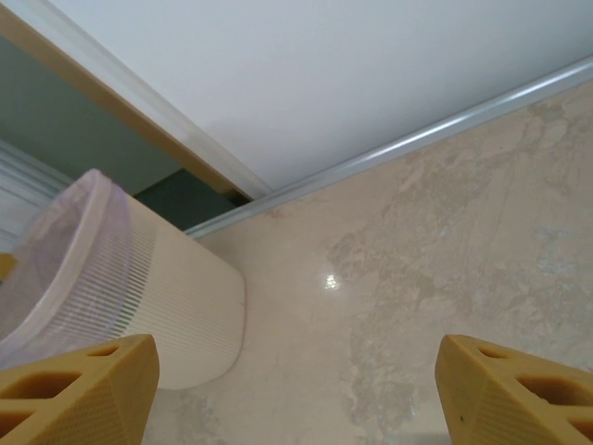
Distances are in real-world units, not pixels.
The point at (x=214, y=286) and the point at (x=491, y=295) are 15 in apart.
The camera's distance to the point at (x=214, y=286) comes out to 22 in.
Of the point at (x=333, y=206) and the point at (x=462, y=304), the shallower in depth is the point at (x=462, y=304).
